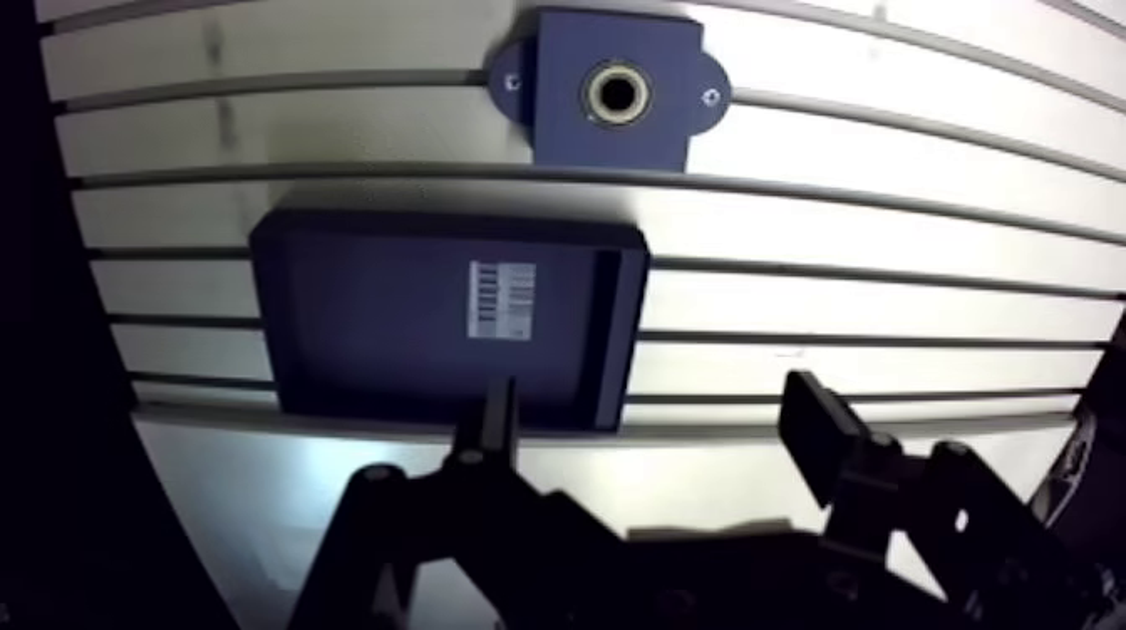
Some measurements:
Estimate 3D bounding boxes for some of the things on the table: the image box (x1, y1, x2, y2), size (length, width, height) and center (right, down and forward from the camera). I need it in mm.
blue bearing block: [489, 10, 731, 171], [116, 73, 25], [24, -108, 292] mm

